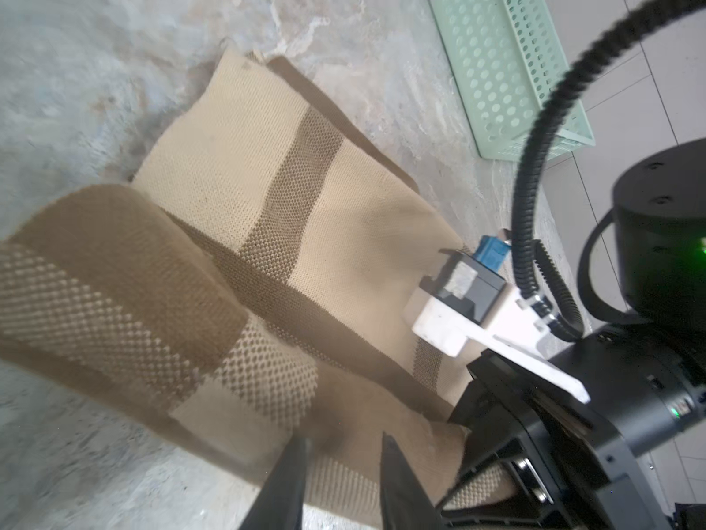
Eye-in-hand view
* **the surface at (515, 82) camera depth:** 36.2 centimeters.
* **the surface at (309, 213) camera depth:** 19.7 centimeters.
* **the surface at (616, 460) camera depth:** 12.4 centimeters.
